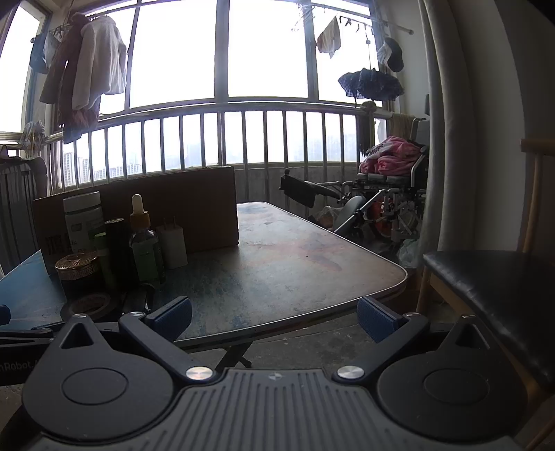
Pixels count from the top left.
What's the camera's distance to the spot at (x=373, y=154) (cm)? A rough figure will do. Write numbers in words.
one hundred thirty-six centimetres
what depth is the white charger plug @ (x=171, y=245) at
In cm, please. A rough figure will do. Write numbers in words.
thirty-two centimetres
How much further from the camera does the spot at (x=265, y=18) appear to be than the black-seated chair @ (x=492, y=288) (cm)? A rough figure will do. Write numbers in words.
one hundred thirty-five centimetres
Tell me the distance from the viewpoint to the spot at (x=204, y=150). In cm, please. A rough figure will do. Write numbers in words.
one hundred eighty-one centimetres
